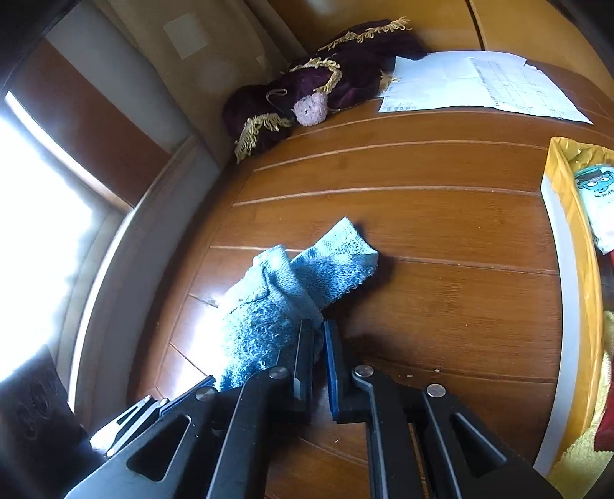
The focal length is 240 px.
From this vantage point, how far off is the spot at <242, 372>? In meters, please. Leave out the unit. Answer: 0.107
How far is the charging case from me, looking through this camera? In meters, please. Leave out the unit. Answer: no charging case in this image
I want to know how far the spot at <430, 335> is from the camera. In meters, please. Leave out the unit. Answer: 0.115
